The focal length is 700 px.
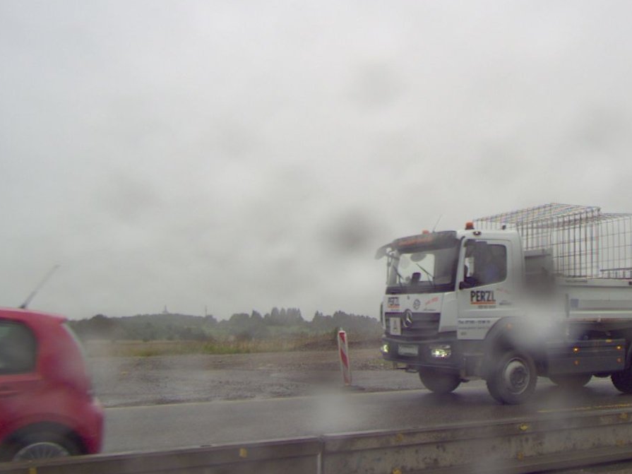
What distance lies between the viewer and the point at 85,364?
5512 millimetres

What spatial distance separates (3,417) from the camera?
5131mm

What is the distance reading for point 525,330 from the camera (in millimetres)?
11498

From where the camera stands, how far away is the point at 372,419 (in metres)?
9.06

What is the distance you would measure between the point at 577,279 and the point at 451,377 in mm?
2886

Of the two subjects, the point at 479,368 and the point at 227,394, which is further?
the point at 479,368

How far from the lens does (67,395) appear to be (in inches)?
209

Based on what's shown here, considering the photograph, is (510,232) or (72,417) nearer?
(72,417)

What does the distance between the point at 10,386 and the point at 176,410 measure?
3.99 ft

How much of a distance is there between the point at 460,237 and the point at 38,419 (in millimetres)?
8422

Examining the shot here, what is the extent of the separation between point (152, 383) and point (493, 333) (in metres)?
7.25

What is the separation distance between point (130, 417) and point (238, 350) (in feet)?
3.37

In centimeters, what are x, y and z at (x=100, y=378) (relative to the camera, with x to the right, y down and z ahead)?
(-163, 105, 543)

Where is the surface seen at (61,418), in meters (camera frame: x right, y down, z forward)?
(-1.87, 1.30, 5.26)

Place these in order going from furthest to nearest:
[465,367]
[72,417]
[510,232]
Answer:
1. [465,367]
2. [510,232]
3. [72,417]

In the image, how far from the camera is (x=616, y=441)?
21.7 feet

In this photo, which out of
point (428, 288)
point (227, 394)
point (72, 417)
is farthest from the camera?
point (428, 288)

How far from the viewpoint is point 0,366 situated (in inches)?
206

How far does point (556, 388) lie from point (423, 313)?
2.85 m

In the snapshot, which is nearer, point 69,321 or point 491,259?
point 69,321

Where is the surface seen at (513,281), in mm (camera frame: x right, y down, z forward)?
(3408, 727, 11687)

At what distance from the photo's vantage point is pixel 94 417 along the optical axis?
5361 millimetres

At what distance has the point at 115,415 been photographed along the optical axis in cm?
544
